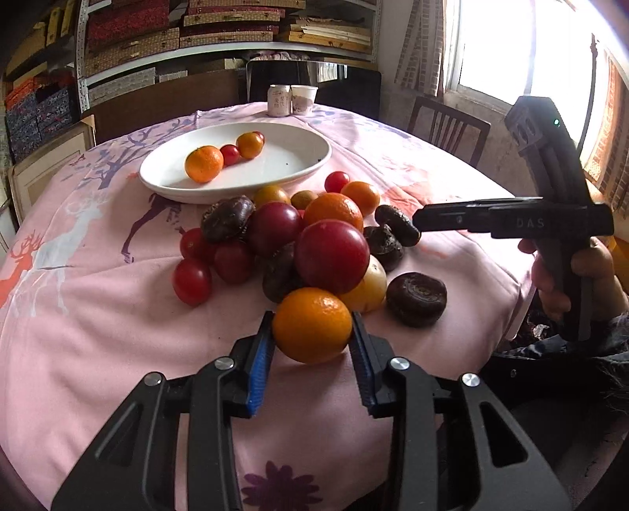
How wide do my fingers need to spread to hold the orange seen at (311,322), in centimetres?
3.4 centimetres wide.
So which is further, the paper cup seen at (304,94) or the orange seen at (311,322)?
The paper cup, I'd say.
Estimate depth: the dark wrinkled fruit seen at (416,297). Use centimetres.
About 13.6 centimetres from the camera.
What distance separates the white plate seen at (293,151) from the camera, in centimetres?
Roughly 34.1 centimetres from the viewpoint.
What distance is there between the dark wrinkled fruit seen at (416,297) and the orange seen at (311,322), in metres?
Close to 0.075 metres.
